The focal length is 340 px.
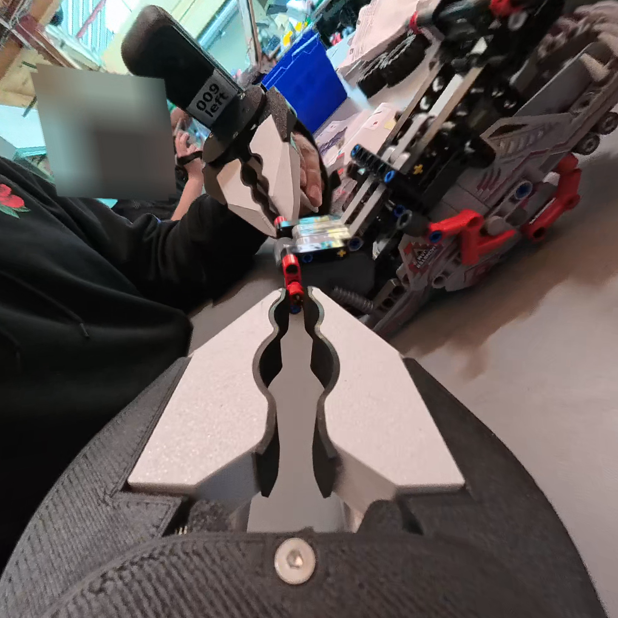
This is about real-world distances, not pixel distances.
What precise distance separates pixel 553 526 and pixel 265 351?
0.072 m

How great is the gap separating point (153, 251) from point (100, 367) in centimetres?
21.6

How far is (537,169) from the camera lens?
14.1 centimetres

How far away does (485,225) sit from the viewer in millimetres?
152

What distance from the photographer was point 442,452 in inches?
2.74

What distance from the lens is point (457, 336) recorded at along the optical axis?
0.545 ft

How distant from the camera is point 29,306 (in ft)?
0.962

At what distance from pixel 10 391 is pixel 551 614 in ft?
1.054

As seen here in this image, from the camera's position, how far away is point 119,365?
0.322 m

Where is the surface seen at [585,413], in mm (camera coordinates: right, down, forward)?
(90, 35, 115)

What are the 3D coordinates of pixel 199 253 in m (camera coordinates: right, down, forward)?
(-0.139, -0.067, 0.423)

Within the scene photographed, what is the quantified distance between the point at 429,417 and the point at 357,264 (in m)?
0.106

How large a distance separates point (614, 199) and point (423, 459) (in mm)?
160

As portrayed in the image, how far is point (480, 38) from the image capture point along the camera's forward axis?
0.422 ft

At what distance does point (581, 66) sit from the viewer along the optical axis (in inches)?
4.95

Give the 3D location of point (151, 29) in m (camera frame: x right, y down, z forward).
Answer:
(-0.104, -0.181, 0.227)

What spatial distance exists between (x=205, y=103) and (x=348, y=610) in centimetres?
33.1

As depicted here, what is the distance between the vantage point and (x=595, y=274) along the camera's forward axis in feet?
0.466
